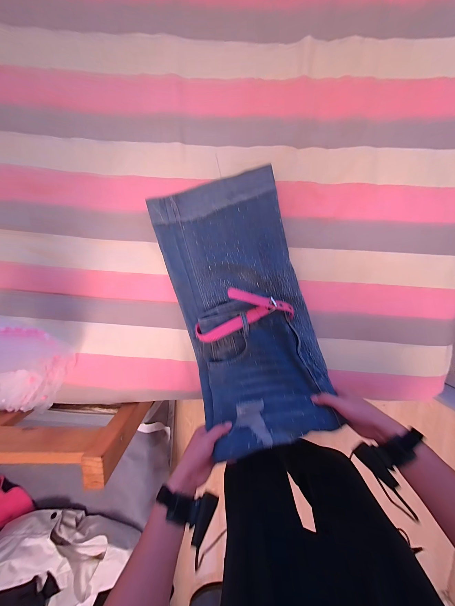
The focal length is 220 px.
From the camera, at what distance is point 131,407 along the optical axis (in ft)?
1.905

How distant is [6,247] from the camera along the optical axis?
0.552 metres

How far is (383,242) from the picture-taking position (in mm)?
530

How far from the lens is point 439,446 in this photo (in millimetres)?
1089

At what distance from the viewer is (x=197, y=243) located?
0.533m

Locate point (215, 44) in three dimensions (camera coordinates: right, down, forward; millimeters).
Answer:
(-27, -572, 476)

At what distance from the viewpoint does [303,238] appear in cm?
60.1

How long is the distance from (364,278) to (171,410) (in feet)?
2.830

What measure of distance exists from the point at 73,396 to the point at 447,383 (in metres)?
1.142

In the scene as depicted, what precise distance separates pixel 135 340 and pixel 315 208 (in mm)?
592

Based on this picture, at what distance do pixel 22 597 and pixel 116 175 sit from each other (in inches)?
45.87

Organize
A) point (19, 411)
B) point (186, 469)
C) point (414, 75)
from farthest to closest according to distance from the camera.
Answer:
1. point (19, 411)
2. point (414, 75)
3. point (186, 469)

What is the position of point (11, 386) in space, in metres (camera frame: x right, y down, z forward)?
(-0.514, 0.200, 0.513)

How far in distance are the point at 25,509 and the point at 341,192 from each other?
4.116ft

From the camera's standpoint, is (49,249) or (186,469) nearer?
(186,469)

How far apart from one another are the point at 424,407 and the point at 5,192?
1.831 m

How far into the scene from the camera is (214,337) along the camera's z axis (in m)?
0.494

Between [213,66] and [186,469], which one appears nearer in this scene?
[186,469]

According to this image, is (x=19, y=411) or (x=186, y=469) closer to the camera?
(x=186, y=469)

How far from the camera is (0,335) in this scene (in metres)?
0.360

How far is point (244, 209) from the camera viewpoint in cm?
51.5

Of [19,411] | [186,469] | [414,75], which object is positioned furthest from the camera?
[19,411]

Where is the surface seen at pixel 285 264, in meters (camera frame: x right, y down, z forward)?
(0.142, -0.093, 0.522)
